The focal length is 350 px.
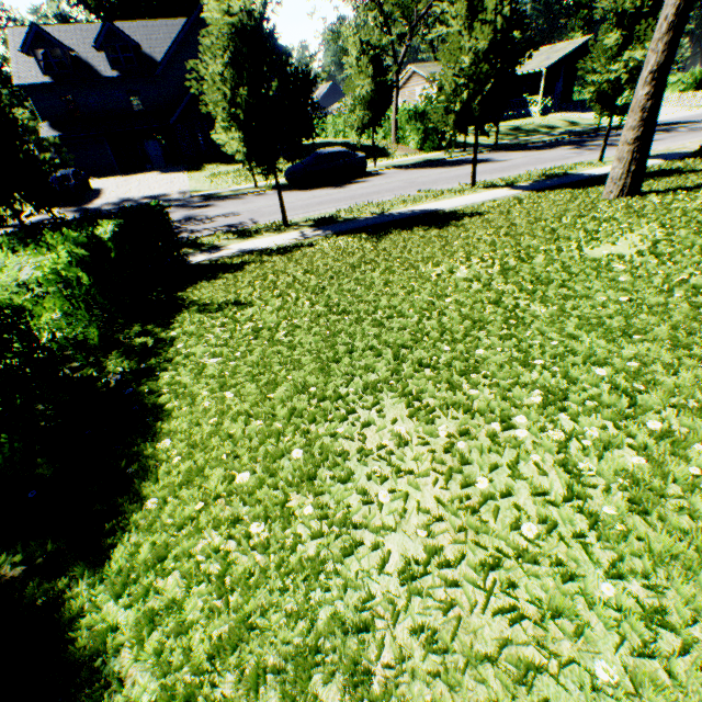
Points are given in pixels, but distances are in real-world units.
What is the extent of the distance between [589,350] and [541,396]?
3.11ft

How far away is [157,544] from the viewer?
2182 mm

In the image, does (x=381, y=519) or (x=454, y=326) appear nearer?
(x=381, y=519)

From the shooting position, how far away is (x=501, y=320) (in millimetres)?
4090

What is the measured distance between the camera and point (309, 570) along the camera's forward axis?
188cm

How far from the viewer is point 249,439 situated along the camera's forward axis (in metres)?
2.93

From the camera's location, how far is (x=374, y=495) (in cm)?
232

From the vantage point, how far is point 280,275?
775 cm

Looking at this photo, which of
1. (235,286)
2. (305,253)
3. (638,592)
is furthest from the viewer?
(305,253)

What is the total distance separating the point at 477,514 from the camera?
204cm

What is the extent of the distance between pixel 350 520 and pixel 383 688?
0.76 meters

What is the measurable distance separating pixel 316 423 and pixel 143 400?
2020mm

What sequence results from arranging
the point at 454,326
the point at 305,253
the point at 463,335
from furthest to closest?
the point at 305,253 > the point at 454,326 > the point at 463,335

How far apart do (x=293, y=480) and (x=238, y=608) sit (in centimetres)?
79

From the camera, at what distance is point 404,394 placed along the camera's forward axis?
3.09 meters

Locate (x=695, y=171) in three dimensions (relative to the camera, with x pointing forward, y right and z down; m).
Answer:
(11.60, 11.40, -5.93)

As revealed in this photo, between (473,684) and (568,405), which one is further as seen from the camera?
(568,405)

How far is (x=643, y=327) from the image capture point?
3.53 metres

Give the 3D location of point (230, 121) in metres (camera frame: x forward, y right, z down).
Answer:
(10.29, -3.52, -6.74)

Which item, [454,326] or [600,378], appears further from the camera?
[454,326]

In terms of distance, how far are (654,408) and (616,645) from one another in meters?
1.72

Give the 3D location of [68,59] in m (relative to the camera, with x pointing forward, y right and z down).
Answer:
(28.50, -22.93, -23.65)

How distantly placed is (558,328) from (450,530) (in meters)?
2.67
